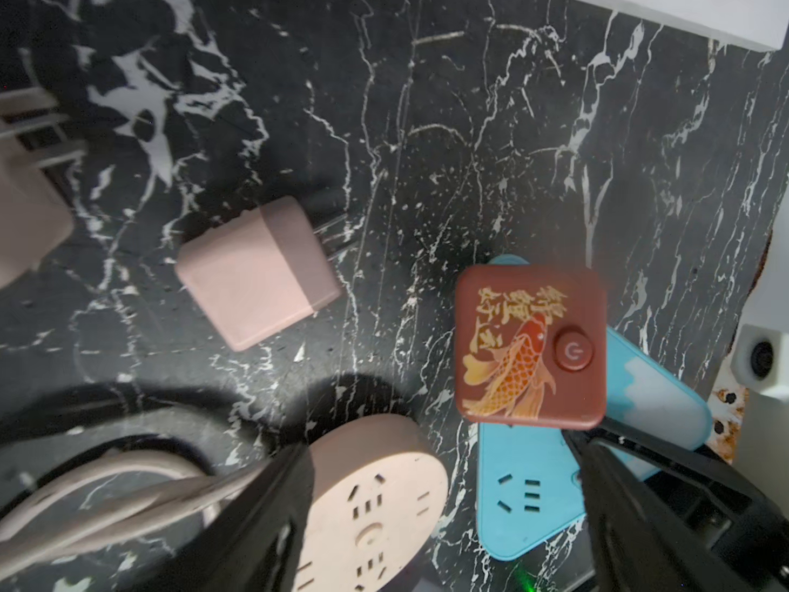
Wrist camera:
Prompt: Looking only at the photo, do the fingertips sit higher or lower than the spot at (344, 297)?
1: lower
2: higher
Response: 1

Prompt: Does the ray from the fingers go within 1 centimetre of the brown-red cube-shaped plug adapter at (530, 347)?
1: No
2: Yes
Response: 1

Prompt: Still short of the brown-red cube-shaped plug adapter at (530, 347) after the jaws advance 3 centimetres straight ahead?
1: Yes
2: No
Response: 1

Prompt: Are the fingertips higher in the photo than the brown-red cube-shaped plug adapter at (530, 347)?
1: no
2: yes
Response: 1

